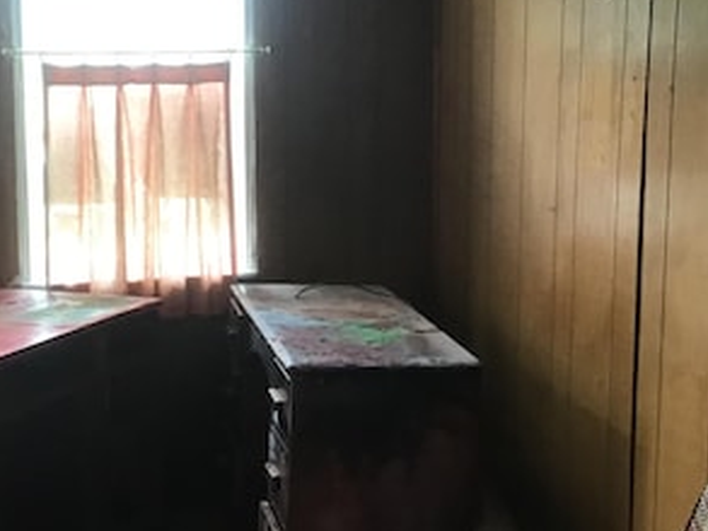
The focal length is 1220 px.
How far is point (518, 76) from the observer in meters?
3.46

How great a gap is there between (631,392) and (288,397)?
0.84m

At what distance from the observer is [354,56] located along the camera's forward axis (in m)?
3.91

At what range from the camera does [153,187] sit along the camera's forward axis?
147 inches

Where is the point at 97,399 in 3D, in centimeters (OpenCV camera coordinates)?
(-71, 37, 335)

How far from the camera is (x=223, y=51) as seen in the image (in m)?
3.76

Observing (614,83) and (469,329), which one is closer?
(614,83)

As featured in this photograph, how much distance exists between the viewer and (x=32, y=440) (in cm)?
320

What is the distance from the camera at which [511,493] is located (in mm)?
3645

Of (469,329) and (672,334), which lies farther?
(469,329)

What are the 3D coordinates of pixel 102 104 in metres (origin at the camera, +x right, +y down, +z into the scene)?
(-0.77, -0.49, 3.67)

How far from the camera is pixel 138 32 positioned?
3.70 m

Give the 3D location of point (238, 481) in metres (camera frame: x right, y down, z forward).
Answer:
(-0.36, 0.67, 3.79)

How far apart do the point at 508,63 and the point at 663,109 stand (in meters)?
0.76

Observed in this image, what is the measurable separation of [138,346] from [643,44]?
1.75 meters

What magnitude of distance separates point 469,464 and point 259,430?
91 cm

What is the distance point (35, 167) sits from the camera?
3.67 meters

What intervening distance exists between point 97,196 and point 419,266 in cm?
110

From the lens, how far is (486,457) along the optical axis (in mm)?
3802

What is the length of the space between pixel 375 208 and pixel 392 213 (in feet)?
0.21
